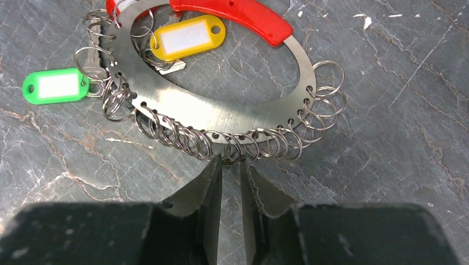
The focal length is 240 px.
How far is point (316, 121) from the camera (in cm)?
15.2
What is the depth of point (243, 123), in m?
0.151
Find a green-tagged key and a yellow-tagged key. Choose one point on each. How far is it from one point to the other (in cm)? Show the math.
Green-tagged key: pixel (55, 85), depth: about 15.7 cm
Yellow-tagged key: pixel (188, 36), depth: about 14.9 cm
Offset across the image: about 9.4 cm
Depth offset = 15.7 - 14.9 = 0.8 cm
Total distance = sqrt(offset across the image^2 + depth offset^2) = sqrt(9.4^2 + 0.8^2) = 9.4 cm
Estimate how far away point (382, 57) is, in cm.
14.9
